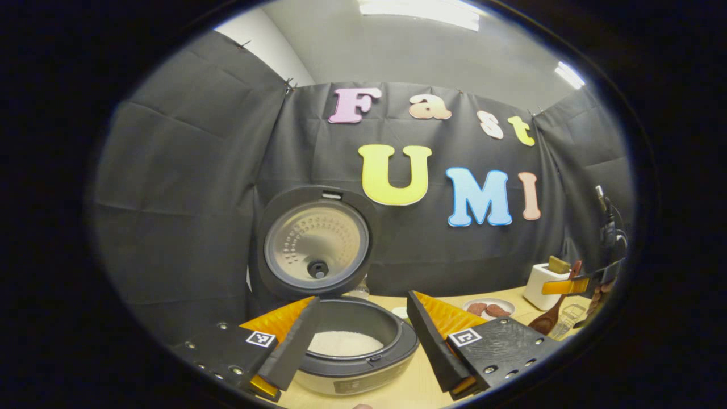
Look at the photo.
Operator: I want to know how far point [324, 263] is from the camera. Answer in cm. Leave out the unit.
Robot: 37.2
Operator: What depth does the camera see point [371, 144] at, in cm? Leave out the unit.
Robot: 90.9
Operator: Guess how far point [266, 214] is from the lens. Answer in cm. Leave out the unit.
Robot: 27.3
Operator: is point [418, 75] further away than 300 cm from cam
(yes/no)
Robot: no
